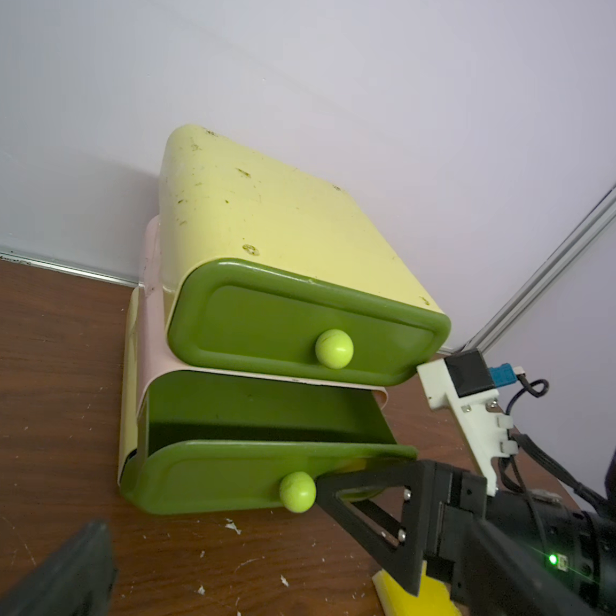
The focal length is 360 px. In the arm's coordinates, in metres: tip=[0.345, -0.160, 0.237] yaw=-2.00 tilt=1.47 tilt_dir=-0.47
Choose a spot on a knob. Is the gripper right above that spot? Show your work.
Knob: at (297, 491)
Spot straight below the gripper: below the image
Gap right in the image ≈ 0.064 m
Gap up in the image ≈ 0.090 m
Image right, in the arm's axes = (cos(yaw), sin(yaw)) = (cos(-2.00), sin(-2.00)) = (-0.416, -0.909)
Image up, in the arm's axes = (-sin(yaw), cos(yaw)) = (0.909, -0.416)
Move = gap right × image right + gap up × image up = 0.064 × (-0.416, -0.909) + 0.090 × (0.909, -0.416) = (0.055, -0.096) m
Goal = tip + move = (0.345, -0.160) + (0.055, -0.096) = (0.400, -0.256) m
Distance to move = √(0.055² + (-0.096)²) = 0.111 m
Lined up (within 0.02 m)? 0.111 ≥ 0.02, so no
